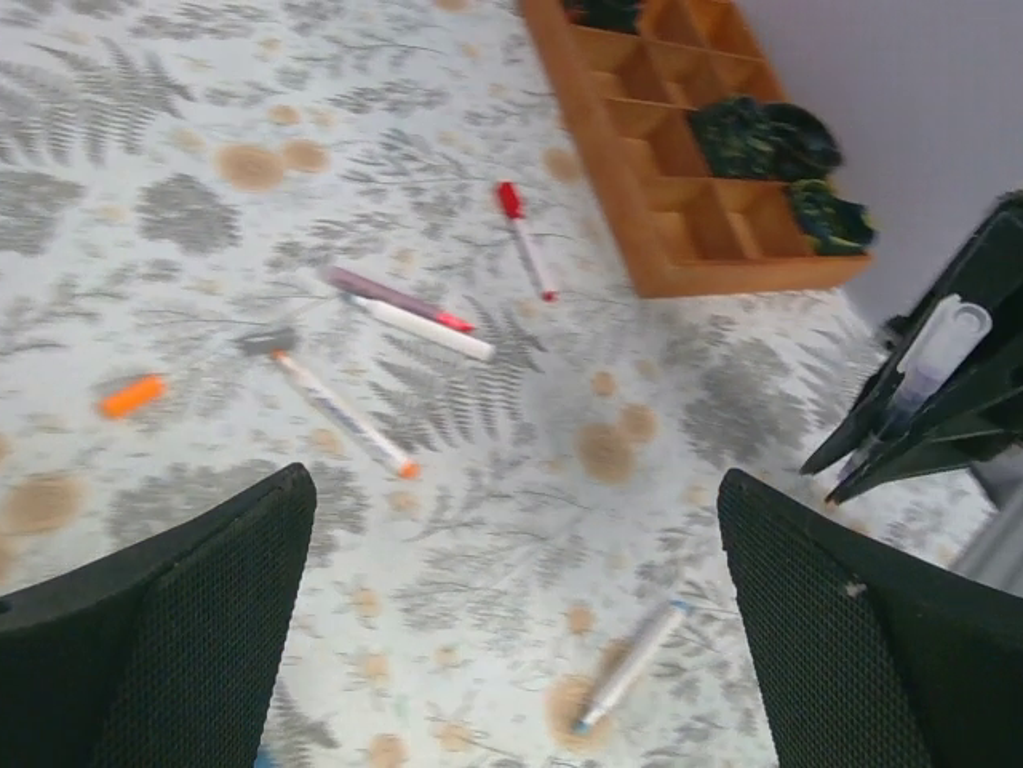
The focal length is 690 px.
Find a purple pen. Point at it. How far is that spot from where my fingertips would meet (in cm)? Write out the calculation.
Where the fingertips would meet: pixel (519, 478), depth ≈ 14.9 cm
Purple pen: pixel (344, 280), depth ≈ 45.1 cm
Ahead = object depth − fingertip depth = 45.1 − 14.9 = 30.2 cm
Right of the fingertips ≈ -11.9 cm
Down from the fingertips ≈ -9.1 cm
Straight-line distance = √(ahead² + right² + down²) = √(30.2² + (-11.9)² + (-9.1)²) = 33.7 cm
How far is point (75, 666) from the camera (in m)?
0.069
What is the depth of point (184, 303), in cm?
40.8
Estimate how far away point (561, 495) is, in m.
0.463
